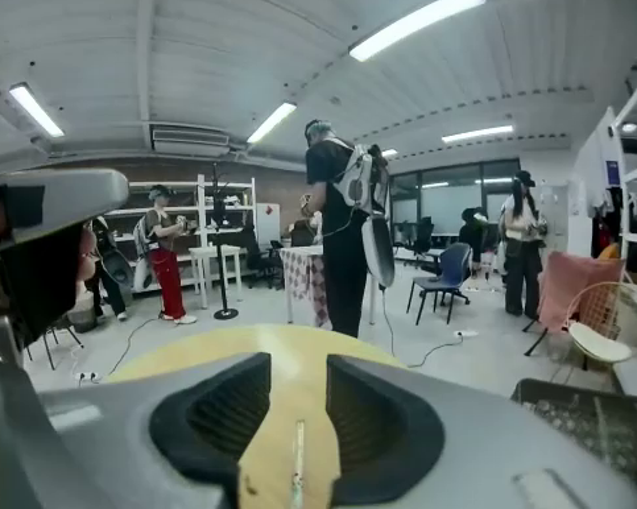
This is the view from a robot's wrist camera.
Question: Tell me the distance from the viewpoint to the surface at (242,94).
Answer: 2.12 meters.

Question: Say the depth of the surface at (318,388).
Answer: 0.29 meters.

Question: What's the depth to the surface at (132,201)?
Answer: 2.57 meters.

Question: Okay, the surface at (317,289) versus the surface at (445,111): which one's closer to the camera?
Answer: The surface at (317,289).

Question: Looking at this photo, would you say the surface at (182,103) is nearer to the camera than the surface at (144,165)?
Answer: Yes.

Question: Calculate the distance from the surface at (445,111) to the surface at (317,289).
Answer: 3.58 meters.

